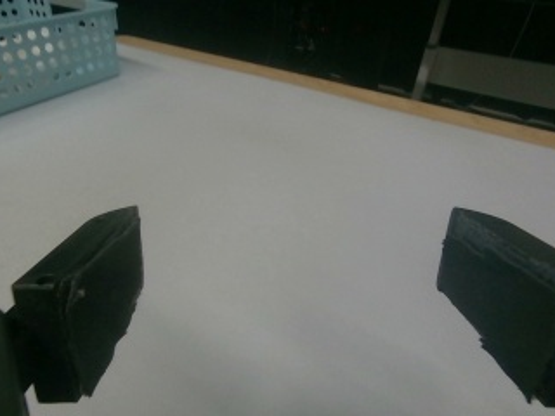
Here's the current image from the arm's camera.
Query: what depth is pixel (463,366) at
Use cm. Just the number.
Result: 18.9
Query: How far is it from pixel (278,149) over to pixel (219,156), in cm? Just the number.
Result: 5.4
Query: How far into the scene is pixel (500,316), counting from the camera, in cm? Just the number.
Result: 7.7
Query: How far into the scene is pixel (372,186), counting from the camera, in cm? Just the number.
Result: 30.8
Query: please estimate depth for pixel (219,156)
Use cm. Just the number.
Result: 33.0
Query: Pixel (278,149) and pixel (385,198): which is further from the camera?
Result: pixel (278,149)
